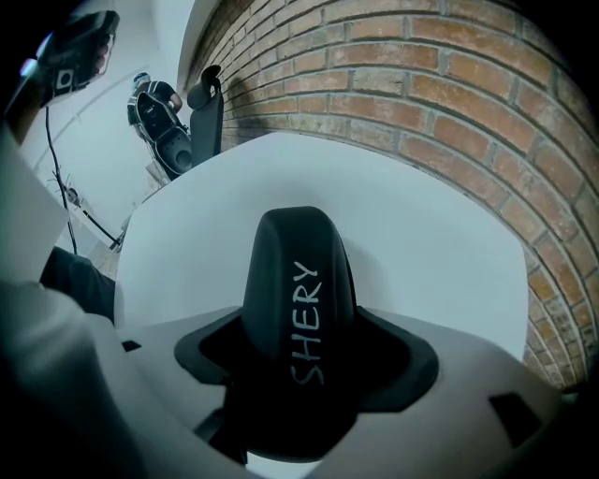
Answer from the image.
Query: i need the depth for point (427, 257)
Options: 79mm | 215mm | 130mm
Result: 130mm
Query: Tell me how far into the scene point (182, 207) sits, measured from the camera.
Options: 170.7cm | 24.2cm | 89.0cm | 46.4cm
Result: 24.2cm
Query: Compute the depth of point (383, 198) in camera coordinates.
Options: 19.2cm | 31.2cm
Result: 19.2cm
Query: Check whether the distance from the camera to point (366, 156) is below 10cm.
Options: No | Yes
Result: No
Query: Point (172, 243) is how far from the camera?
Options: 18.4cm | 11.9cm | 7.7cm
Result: 18.4cm
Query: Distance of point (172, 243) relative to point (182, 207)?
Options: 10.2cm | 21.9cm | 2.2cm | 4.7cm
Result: 10.2cm
